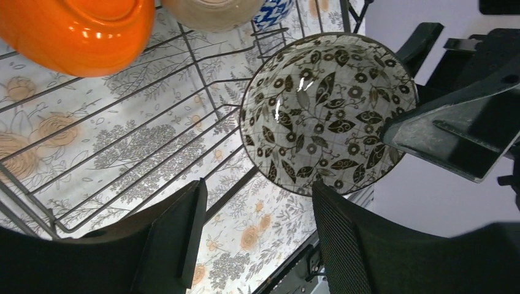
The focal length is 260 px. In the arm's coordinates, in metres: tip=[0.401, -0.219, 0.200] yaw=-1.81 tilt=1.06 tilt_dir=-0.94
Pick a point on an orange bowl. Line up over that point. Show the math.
Orange bowl: at (81, 37)
Going straight down, the gripper lands at: (122, 150)
Error right in the picture ~ -0.048 m
Error up in the picture ~ 0.089 m
Picture right, in the arm's axes = (cos(yaw), sin(yaw)) = (cos(-1.81), sin(-1.81)) = (-0.237, -0.972)
Picture up, in the arm's axes = (-sin(yaw), cos(yaw)) = (0.972, -0.237)
Move = error right * picture right + error up * picture up = -0.048 * (-0.237, -0.972) + 0.089 * (0.972, -0.237) = (0.098, 0.026) m
Goal = tip + move = (0.401, -0.219) + (0.098, 0.026) = (0.499, -0.193) m
Distance to move = sqrt(0.098**2 + 0.026**2) = 0.101 m
Lined up to begin with (within 0.02 m)? 0.101 >= 0.02, so no
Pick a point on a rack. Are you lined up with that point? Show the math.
Rack: at (40, 222)
Going straight down, the gripper lands at: (122, 150)
Error right in the picture ~ -0.071 m
Error up in the picture ~ -0.056 m
Picture right, in the arm's axes = (cos(yaw), sin(yaw)) = (cos(-1.81), sin(-1.81)) = (-0.237, -0.972)
Picture up, in the arm's axes = (-sin(yaw), cos(yaw)) = (0.972, -0.237)
Move = error right * picture right + error up * picture up = -0.071 * (-0.237, -0.972) + (-0.056) * (0.972, -0.237) = (-0.038, 0.082) m
Goal = tip + move = (0.401, -0.219) + (-0.038, 0.082) = (0.363, -0.137) m
Distance to move = sqrt((-0.038)**2 + 0.082**2) = 0.090 m
Lined up (within 0.02 m)? 0.090 >= 0.02, so no
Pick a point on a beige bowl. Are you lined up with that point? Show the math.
Beige bowl: at (208, 15)
Going straight down, the gripper lands at: (122, 150)
Error right in the picture ~ 0.039 m
Error up in the picture ~ 0.119 m
Picture right, in the arm's axes = (cos(yaw), sin(yaw)) = (cos(-1.81), sin(-1.81)) = (-0.237, -0.972)
Picture up, in the arm's axes = (-sin(yaw), cos(yaw)) = (0.972, -0.237)
Move = error right * picture right + error up * picture up = 0.039 * (-0.237, -0.972) + 0.119 * (0.972, -0.237) = (0.106, -0.066) m
Goal = tip + move = (0.401, -0.219) + (0.106, -0.066) = (0.507, -0.285) m
Distance to move = sqrt(0.106**2 + (-0.066)**2) = 0.125 m
Lined up (within 0.02 m)? 0.125 >= 0.02, so no
